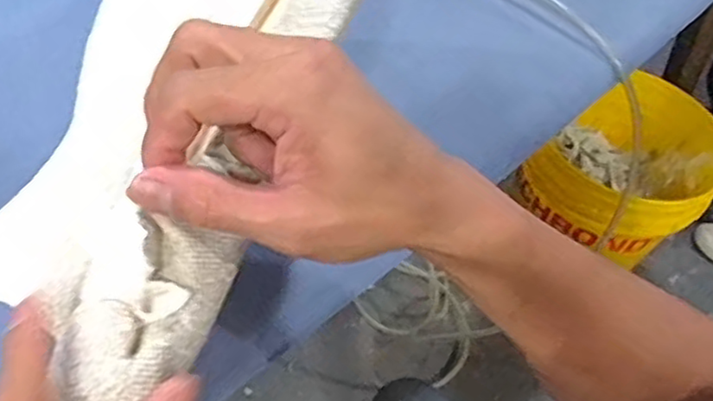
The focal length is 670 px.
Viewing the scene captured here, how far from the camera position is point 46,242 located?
0.288m

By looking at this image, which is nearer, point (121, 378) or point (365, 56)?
point (121, 378)

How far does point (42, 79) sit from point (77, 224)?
0.328 metres

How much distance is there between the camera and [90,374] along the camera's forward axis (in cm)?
23.2

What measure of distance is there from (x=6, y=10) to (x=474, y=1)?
18.42 inches

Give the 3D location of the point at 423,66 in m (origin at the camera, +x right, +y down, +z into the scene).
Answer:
(0.063, -0.130, 0.662)

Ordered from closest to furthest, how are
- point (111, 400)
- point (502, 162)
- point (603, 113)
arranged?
1. point (111, 400)
2. point (502, 162)
3. point (603, 113)

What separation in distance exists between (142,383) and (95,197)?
0.102 m

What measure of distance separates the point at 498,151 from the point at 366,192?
0.419 m

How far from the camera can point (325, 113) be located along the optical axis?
0.233 m

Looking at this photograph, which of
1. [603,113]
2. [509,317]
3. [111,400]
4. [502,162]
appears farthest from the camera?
[603,113]

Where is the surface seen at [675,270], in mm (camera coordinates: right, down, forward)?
(667, 146, 1465)

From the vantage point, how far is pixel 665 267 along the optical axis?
4.815 ft

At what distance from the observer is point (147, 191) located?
0.778ft

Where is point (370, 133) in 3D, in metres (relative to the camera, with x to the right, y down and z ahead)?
(0.005, -0.024, 0.243)

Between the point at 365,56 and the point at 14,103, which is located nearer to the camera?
the point at 14,103

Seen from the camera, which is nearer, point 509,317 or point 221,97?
point 221,97

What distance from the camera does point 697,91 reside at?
1.477 metres

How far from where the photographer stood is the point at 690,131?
4.013 ft

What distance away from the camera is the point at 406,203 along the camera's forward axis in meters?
0.252

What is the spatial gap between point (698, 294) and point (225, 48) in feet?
4.760

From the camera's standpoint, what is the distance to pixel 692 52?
1.396 meters

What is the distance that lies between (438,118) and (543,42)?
0.149 meters
